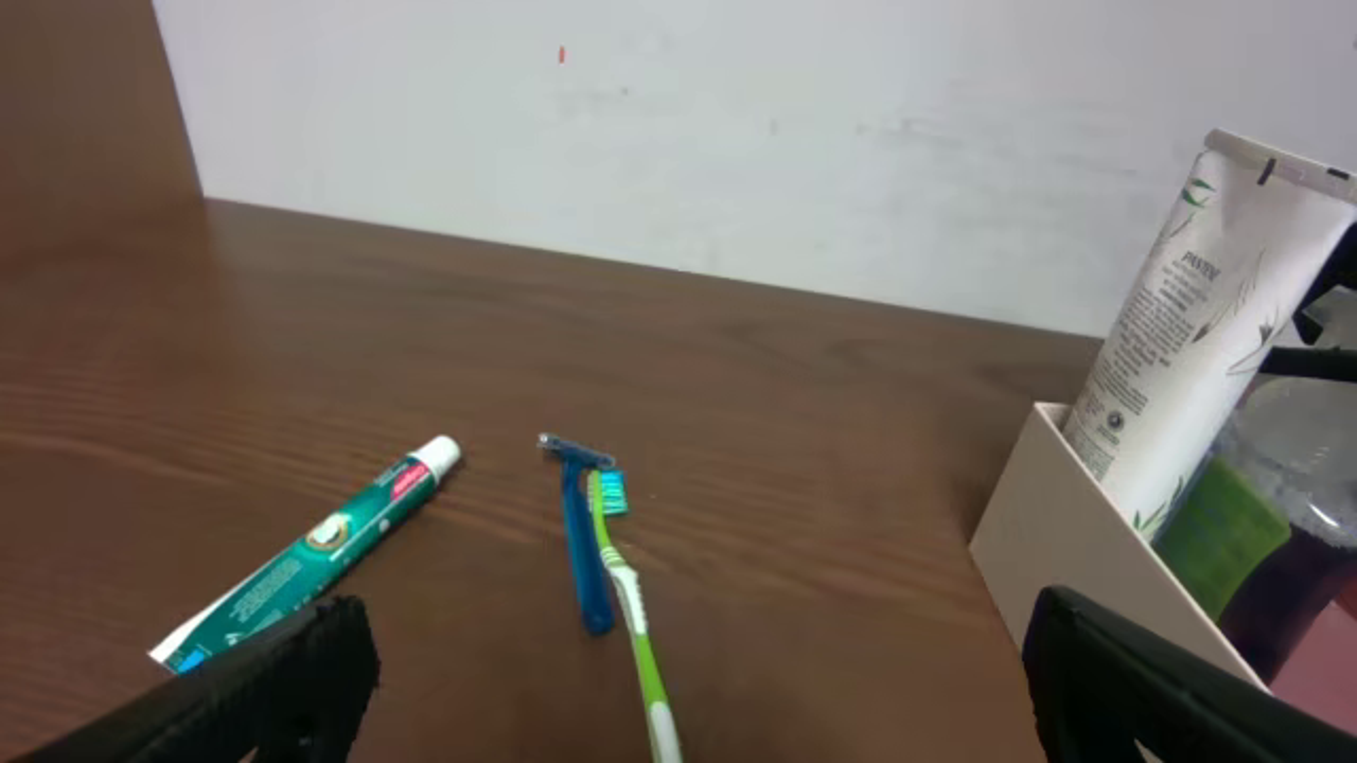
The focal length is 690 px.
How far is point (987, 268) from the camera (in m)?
0.579
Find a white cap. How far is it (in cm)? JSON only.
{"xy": [439, 452], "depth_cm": 34.7}
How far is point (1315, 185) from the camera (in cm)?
20.9
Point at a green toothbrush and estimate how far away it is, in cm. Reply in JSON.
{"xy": [605, 480], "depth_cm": 35.8}
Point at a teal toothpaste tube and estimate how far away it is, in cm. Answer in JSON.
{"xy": [300, 573], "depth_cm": 28.3}
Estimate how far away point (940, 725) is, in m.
0.270
